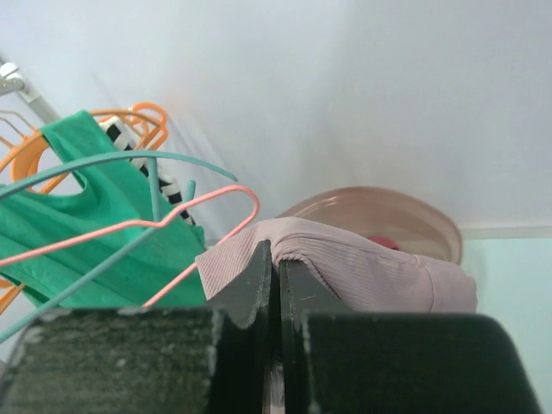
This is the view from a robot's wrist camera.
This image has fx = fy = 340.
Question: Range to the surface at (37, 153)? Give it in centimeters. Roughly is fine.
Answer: About 47 centimeters

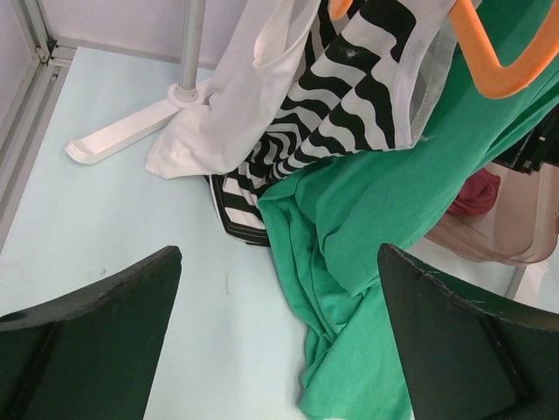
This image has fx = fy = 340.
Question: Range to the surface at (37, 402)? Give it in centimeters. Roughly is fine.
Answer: About 7 centimeters

